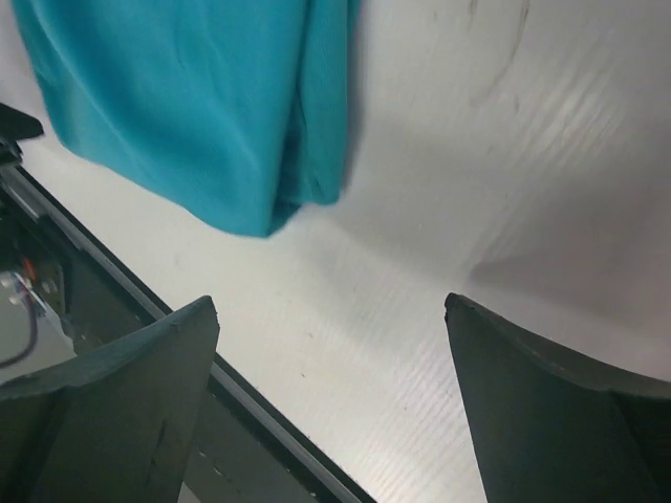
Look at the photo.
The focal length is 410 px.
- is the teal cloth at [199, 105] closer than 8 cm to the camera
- No.
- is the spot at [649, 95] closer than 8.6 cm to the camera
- No.
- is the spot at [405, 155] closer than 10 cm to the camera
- No.
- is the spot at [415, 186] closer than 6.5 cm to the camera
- No.
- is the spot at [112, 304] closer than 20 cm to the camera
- No.
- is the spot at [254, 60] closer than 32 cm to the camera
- Yes.
